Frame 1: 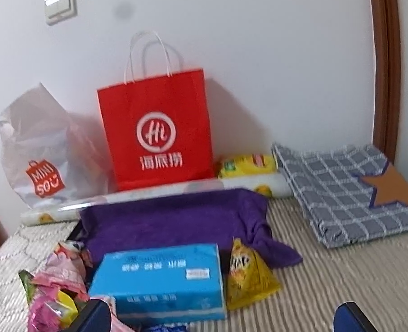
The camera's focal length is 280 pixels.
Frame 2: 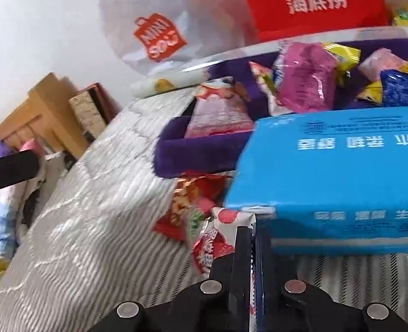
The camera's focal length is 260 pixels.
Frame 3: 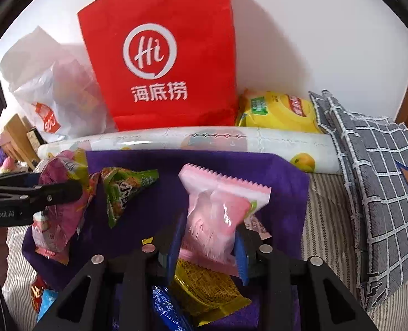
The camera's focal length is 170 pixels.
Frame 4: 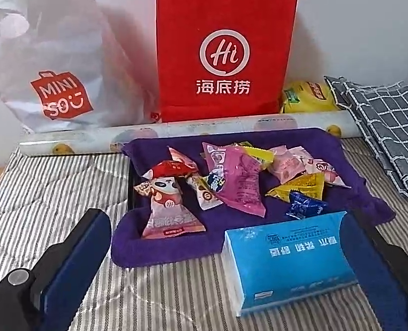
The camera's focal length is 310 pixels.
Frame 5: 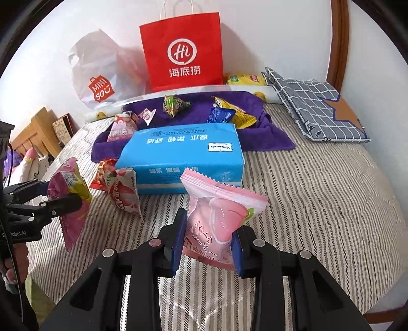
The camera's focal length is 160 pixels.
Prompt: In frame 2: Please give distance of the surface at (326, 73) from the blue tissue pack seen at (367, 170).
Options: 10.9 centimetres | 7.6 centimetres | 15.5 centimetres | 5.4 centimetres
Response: 15.5 centimetres

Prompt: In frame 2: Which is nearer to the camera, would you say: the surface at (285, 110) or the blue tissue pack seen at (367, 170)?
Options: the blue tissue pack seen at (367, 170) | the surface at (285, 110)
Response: the blue tissue pack seen at (367, 170)

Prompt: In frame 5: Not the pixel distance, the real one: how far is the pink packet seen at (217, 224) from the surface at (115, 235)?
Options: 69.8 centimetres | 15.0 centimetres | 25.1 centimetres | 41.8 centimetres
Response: 15.0 centimetres

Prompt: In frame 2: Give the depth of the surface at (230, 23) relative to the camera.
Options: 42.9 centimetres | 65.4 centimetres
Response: 42.9 centimetres

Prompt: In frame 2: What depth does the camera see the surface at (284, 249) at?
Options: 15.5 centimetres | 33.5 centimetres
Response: 15.5 centimetres

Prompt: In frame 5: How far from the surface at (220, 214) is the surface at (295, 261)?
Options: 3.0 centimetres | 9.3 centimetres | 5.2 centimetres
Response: 5.2 centimetres

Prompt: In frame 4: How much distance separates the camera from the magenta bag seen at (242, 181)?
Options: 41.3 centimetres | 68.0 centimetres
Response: 41.3 centimetres

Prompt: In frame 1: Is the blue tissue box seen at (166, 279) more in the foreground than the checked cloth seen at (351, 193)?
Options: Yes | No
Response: Yes

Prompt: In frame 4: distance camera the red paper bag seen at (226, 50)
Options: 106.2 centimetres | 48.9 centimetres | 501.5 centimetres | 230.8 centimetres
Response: 48.9 centimetres

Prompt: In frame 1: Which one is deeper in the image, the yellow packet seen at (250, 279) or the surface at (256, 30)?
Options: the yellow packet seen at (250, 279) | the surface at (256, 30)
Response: the surface at (256, 30)

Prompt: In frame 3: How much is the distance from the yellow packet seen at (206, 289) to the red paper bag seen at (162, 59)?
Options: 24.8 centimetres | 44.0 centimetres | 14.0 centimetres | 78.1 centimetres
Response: 24.8 centimetres

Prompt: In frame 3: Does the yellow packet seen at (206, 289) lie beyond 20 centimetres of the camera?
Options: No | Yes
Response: No

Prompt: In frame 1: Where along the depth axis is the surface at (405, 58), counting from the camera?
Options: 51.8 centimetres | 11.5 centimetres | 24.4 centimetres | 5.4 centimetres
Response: 51.8 centimetres

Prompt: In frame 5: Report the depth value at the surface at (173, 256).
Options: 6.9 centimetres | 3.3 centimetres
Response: 6.9 centimetres

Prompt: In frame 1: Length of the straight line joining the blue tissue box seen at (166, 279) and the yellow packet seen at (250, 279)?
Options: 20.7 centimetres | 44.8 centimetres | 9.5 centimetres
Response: 9.5 centimetres

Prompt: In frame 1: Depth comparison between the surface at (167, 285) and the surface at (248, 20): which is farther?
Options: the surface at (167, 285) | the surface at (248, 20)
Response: the surface at (248, 20)

